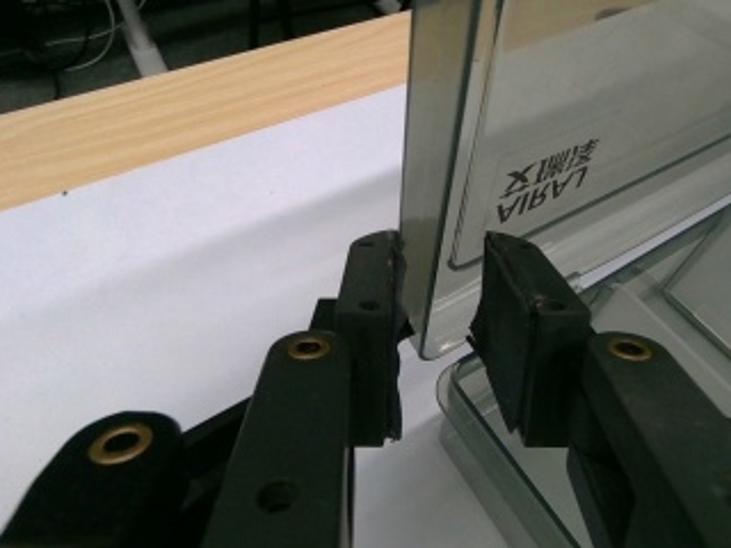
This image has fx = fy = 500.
Estimate the true distance between the spot at (126, 348) and the spot at (46, 243). around 58 millimeters
If I'm looking through this camera, how far away is the spot at (190, 510)? around 63 millimeters
Depth estimate for the spot at (46, 243), please. around 184 millimeters
camera to the spot at (391, 160) longer than camera to the spot at (540, 421)? Answer yes or no. yes
how far away is the spot at (572, 350) from the camera in this shot around 74 millimeters
Which lies at the greater depth: the spot at (435, 473) or the spot at (126, 348)? the spot at (126, 348)
